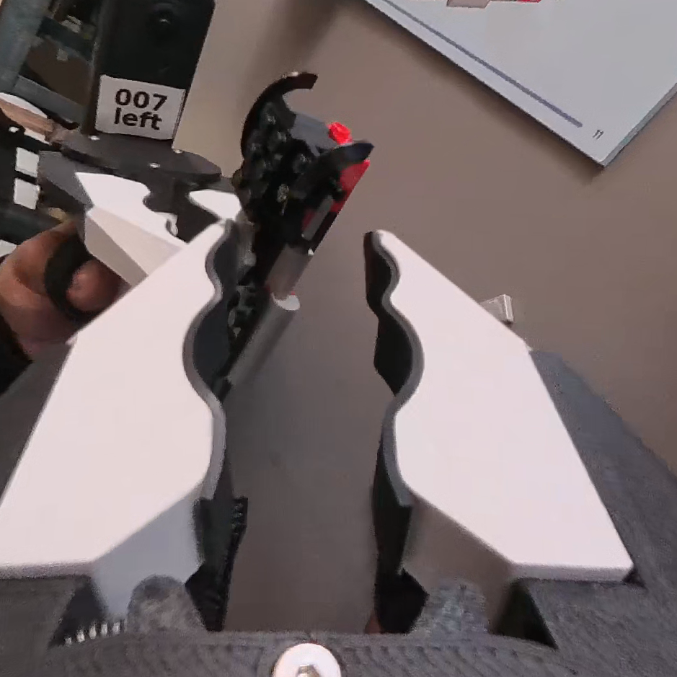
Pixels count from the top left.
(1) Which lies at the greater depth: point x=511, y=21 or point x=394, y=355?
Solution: point x=511, y=21
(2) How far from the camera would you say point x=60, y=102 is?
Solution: 1784 millimeters
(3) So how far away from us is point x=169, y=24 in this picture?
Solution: 238 millimeters
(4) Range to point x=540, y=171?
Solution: 172 millimeters
